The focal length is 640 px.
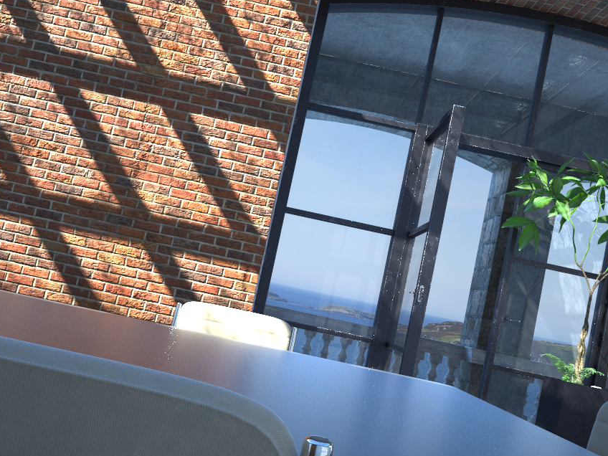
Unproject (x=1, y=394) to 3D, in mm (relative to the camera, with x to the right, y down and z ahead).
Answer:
(-209, 115, 429)

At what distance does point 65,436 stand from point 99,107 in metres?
4.24

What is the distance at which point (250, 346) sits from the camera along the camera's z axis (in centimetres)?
234

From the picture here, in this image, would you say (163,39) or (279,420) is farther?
(163,39)

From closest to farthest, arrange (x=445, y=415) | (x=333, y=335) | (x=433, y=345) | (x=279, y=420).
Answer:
(x=279, y=420), (x=445, y=415), (x=333, y=335), (x=433, y=345)

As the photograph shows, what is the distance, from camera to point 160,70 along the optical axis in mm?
4423

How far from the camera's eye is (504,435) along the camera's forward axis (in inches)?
54.1

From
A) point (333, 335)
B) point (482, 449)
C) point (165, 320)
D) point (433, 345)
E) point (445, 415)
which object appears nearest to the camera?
point (482, 449)

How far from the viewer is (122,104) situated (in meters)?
4.38

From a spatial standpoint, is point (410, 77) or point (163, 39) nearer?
point (163, 39)

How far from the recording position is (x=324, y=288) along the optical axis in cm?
478

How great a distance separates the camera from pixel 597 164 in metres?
4.22

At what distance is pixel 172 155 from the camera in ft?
14.3

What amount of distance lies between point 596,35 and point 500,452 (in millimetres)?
4726

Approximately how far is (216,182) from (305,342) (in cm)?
136

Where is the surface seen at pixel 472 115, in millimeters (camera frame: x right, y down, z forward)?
(1298, -869, 4984)

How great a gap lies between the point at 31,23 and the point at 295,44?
1813 mm

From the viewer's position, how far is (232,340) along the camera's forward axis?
7.99 feet

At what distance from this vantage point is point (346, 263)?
15.8ft

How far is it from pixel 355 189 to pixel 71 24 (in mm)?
2321

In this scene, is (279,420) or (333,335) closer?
(279,420)

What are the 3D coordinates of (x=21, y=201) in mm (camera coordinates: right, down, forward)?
(-1905, -181, 4275)

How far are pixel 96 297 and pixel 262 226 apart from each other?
1.21 metres
